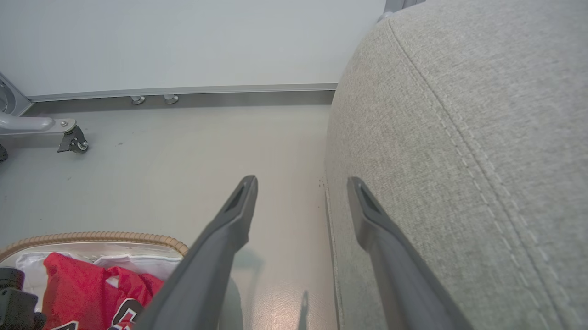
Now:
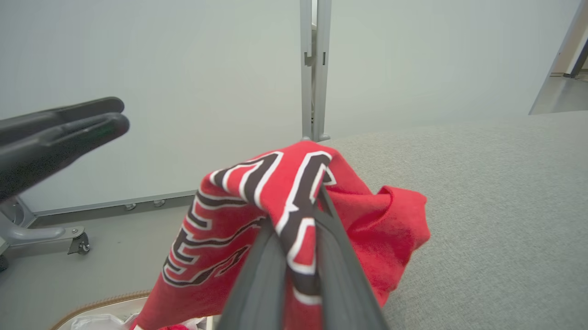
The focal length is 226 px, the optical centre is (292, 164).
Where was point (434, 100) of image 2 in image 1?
out of view
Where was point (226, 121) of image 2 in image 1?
out of view
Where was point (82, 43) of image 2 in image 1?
out of view
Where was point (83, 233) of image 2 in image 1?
[76, 128]
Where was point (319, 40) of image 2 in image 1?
out of view
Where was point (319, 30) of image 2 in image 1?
out of view
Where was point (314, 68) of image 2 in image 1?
out of view
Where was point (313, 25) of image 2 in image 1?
out of view
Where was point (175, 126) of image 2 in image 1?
out of view
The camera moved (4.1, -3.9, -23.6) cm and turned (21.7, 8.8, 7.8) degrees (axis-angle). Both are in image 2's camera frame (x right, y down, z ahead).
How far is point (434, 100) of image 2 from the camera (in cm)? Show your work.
Same point in image 1: out of view, so can't triangulate
Depth ≈ 80.3 cm
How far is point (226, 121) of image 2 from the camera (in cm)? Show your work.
Same point in image 1: out of view, so can't triangulate
Depth ≈ 69.0 cm
